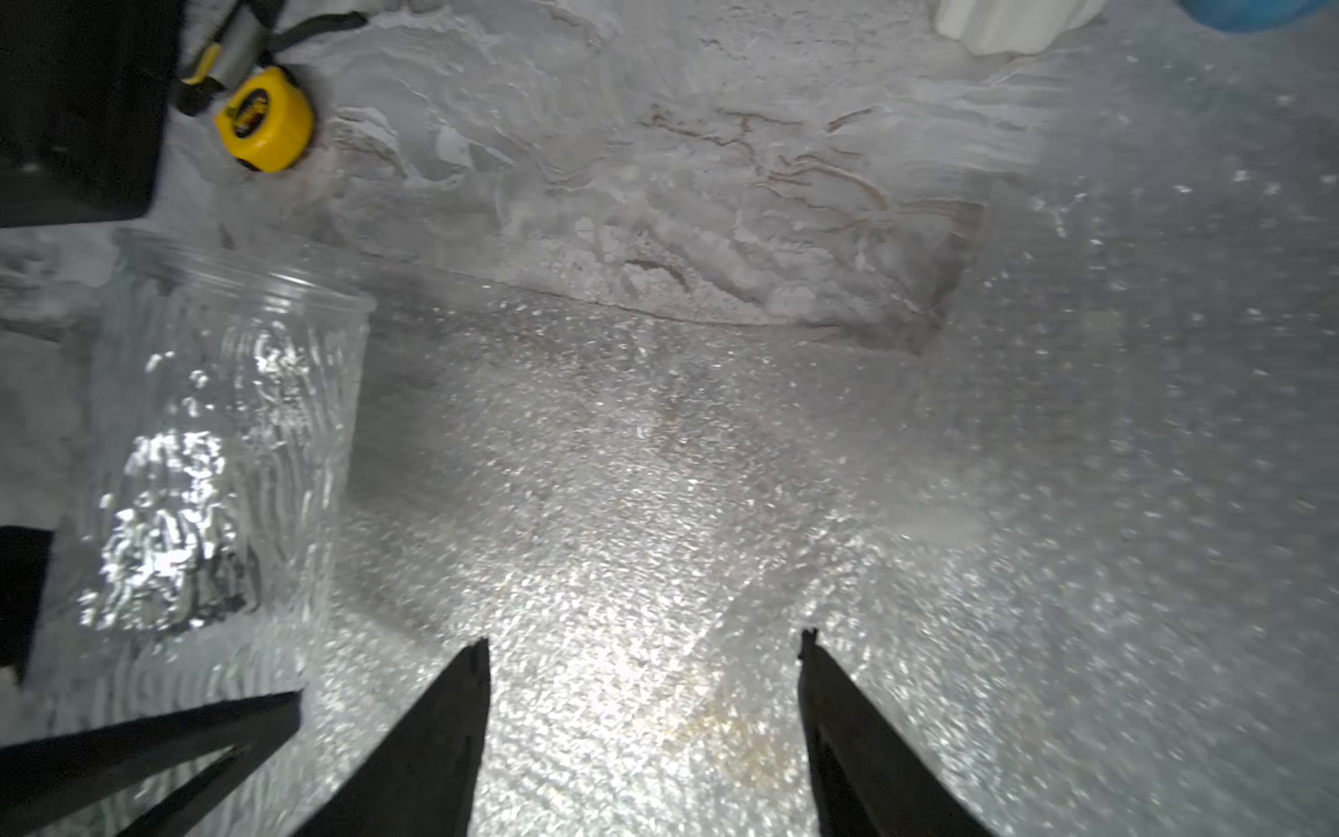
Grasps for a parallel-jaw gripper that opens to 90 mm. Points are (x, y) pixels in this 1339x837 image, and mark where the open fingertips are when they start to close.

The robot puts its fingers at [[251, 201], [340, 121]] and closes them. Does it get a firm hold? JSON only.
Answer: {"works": false, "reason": "slips"}

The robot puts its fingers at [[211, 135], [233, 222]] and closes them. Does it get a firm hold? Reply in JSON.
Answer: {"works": false, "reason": "misses"}

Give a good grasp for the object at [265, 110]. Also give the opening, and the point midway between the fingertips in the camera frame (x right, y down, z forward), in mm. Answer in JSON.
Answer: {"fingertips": [[239, 172], [323, 95]], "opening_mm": 81, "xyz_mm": [-260, -182, 329]}

